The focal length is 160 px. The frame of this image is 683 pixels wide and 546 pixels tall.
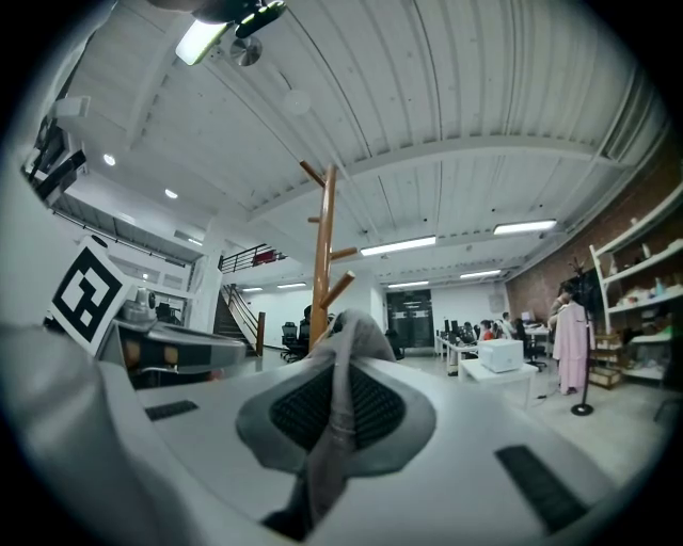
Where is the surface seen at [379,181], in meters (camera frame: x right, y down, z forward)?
(0.449, -1.104, 1.737)

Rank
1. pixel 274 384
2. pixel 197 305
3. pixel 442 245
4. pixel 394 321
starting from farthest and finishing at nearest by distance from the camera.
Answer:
1. pixel 394 321
2. pixel 442 245
3. pixel 197 305
4. pixel 274 384

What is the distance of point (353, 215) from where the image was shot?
2375 millimetres

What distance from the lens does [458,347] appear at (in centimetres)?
253.3

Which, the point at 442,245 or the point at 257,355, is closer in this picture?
the point at 442,245

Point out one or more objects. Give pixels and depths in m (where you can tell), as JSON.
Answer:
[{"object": "stand", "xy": [323, 246], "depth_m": 0.332}, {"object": "cloth", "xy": [338, 375]}]

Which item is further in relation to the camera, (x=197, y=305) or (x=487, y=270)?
(x=487, y=270)

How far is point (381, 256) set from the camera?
9.614 ft

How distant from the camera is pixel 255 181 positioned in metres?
1.69

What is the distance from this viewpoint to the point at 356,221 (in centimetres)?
249.5

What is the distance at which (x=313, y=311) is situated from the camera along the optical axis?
29.1cm

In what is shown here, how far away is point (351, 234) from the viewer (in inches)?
112.66

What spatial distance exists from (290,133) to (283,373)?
1.79 meters

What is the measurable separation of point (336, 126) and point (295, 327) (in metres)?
4.63

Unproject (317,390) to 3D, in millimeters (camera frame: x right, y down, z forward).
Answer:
(-15, 72, 87)

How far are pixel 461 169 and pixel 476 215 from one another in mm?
1114

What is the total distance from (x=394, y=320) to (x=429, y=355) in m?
1.59

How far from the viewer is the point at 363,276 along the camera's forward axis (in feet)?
14.81
